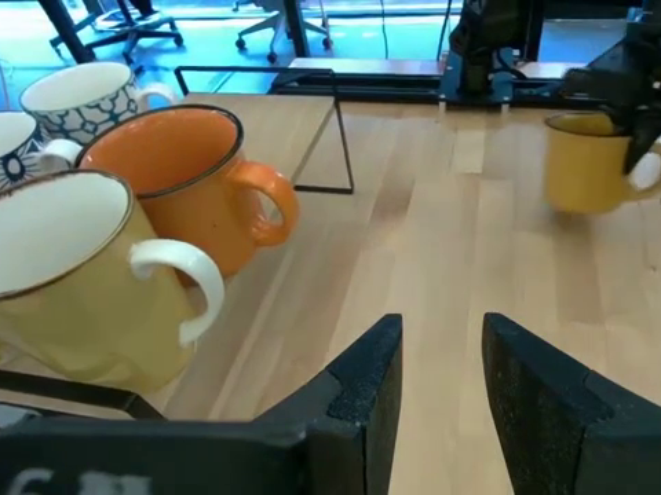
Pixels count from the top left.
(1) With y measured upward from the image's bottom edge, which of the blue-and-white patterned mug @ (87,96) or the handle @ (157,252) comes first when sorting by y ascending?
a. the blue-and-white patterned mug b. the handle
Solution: b
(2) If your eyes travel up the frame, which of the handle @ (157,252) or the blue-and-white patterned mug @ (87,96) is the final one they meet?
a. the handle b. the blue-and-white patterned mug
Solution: b
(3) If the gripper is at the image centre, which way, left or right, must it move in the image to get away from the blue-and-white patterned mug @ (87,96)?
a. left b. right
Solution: b
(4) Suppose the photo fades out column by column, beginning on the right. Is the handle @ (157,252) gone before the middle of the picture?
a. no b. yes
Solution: a
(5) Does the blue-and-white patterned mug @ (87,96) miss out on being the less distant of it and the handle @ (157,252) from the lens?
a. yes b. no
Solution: a
